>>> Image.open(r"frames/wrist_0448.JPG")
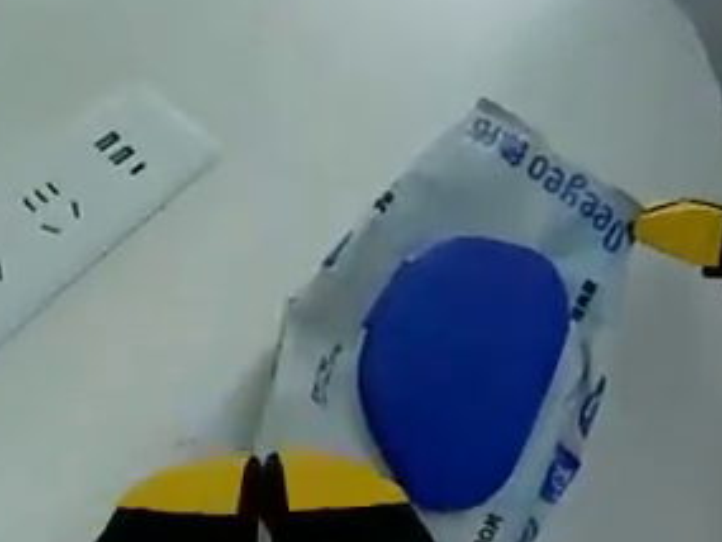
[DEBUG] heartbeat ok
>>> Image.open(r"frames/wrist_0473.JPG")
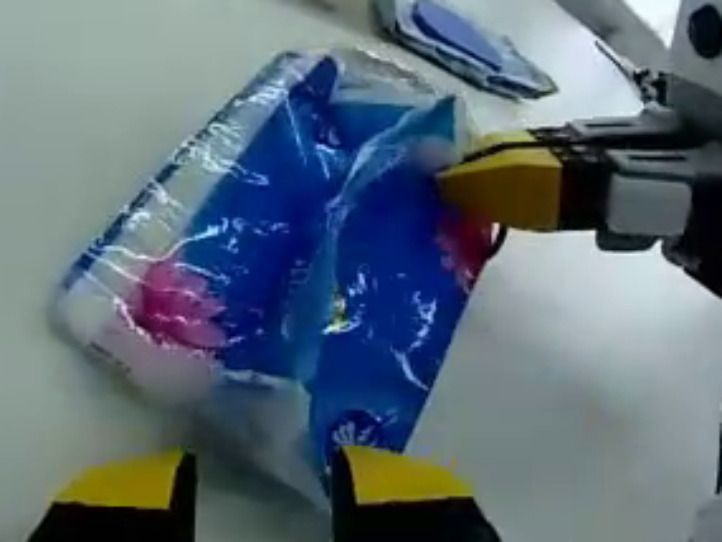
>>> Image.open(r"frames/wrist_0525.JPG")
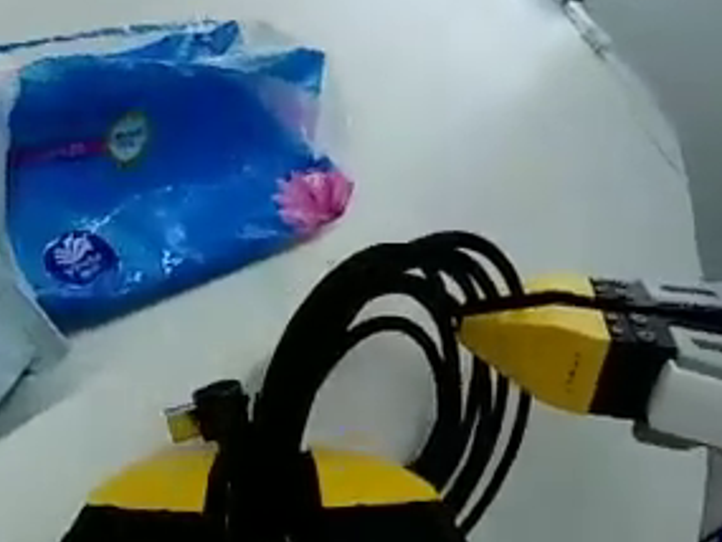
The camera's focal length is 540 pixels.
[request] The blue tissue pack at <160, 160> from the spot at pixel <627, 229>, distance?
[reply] 46.0 centimetres
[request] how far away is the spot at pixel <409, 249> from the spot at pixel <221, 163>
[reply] 7.2 centimetres
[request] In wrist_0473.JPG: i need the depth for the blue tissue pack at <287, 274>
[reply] 14.5 centimetres
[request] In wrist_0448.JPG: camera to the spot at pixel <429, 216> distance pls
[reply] 20.1 centimetres
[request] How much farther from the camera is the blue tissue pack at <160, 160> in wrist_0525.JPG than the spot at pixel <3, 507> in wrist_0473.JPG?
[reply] 6.8 centimetres
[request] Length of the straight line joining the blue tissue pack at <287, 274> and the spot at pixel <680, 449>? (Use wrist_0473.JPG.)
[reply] 31.6 centimetres
